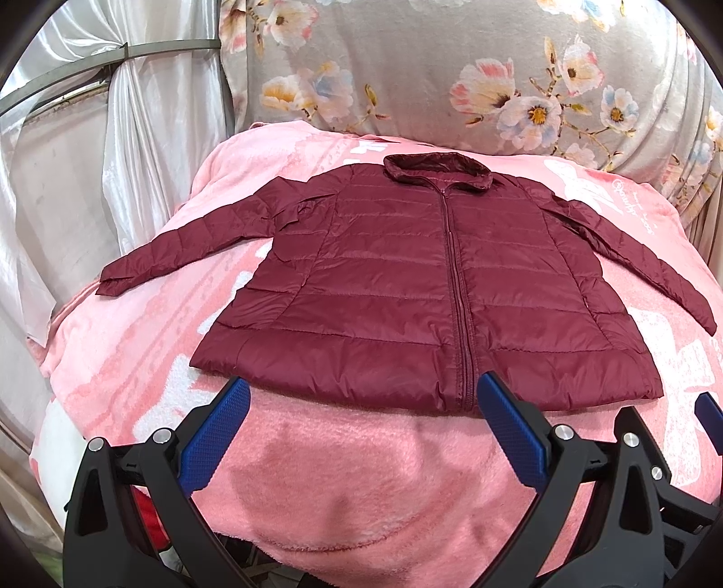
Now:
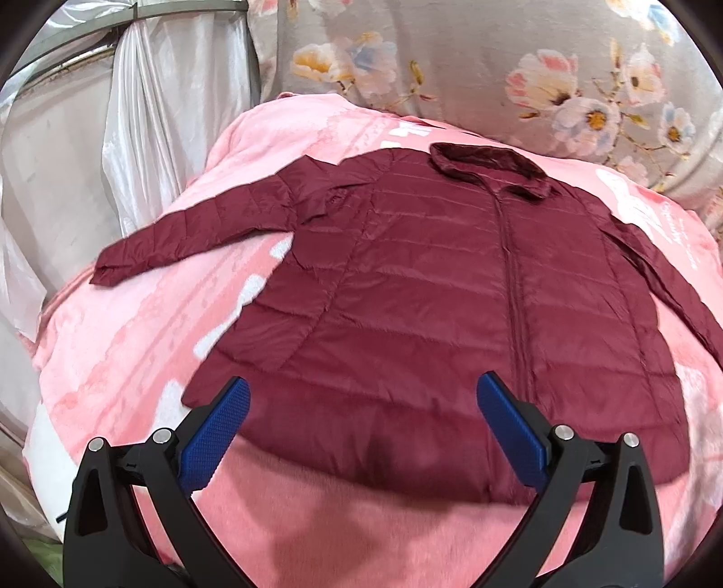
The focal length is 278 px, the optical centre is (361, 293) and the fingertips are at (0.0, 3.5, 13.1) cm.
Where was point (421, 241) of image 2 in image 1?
[375, 232]
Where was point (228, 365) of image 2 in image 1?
[227, 331]
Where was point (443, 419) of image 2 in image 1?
[395, 344]
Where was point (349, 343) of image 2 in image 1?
[320, 304]
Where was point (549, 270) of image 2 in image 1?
[487, 242]
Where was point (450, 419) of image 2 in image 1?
[401, 344]
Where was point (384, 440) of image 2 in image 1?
[350, 360]
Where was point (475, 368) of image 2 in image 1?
[418, 310]
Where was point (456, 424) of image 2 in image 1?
[405, 346]
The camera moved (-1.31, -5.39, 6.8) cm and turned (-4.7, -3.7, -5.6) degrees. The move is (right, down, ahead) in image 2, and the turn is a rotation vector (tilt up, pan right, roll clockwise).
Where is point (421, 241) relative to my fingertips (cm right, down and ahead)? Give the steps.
Same point in image 1: (375, 232)
Lens distortion: small
With the camera's turn undone = (375, 232) rotated by (4.7, 3.7, 5.6) degrees = (401, 210)
Shift in y = 210 - 241 = -31 px
Pixels from centre = 210 - 293 = -83 px
Depth = (focal length × move down - pixels from centre × move ahead) / shift = (278 × (-5.39) - (-83) × 6.8) / (-31) = (-1498.42 - (-564.4)) / (-31) = -934.02 / (-31) = 30.1 cm
Right of the camera ≈ 6.7 cm
Down from the camera ≈ -5.9 cm
Offset = (right, down, depth) - fingertips = (6.7, -5.9, 30.1) - (0.0, 3.5, 13.1) = (6.7, -9.4, 17.0) cm
Between the fingers? no
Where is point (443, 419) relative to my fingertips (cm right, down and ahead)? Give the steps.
Same point in image 1: (395, 344)
Lens distortion: too large to triangulate
Estimated depth ≈ 16.0 cm
Right of the camera ≈ 5.2 cm
Down from the camera ≈ 8.0 cm
Offset = (right, down, depth) - fingertips = (5.2, 8.0, 16.0) - (0.0, 3.5, 13.1) = (5.2, 4.5, 2.9) cm
Between the fingers? no
